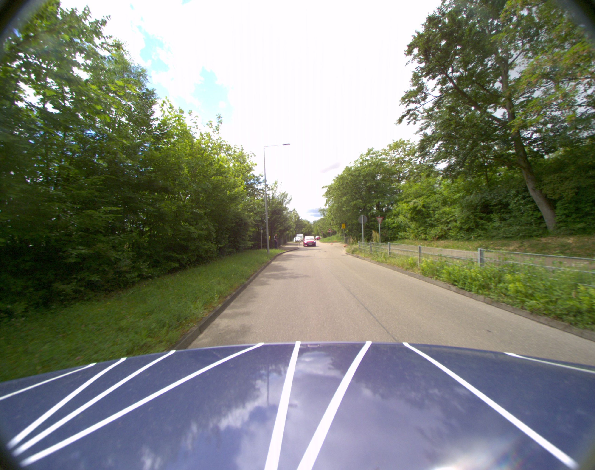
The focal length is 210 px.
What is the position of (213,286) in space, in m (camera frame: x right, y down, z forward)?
(-2.39, 1.37, 5.84)

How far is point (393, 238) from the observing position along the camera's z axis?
23820mm

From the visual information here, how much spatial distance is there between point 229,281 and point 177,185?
3.83 metres

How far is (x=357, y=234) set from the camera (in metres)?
28.0

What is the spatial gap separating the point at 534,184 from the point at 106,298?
58.9 ft

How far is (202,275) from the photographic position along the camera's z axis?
747 cm

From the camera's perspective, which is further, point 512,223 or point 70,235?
point 512,223

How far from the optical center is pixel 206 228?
901cm

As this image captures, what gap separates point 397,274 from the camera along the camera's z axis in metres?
8.27

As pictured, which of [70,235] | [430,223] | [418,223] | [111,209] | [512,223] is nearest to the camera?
[70,235]

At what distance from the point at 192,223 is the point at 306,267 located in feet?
18.8

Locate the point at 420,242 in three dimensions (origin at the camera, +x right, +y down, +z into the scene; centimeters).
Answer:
(1116, 50, 1916)

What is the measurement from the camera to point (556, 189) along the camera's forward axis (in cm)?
952

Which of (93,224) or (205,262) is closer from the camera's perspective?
(93,224)

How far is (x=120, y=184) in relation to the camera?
5.04m

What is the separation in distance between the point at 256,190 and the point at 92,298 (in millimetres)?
21424

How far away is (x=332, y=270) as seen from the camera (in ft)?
32.0

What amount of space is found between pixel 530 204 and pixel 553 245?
2823 millimetres

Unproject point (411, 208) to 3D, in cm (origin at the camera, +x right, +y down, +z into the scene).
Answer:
(1000, -259, 1850)

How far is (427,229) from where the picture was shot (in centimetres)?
1830

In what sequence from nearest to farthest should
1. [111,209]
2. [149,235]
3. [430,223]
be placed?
[111,209], [149,235], [430,223]

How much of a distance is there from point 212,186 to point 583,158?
16.4 metres

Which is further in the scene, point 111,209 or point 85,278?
point 111,209
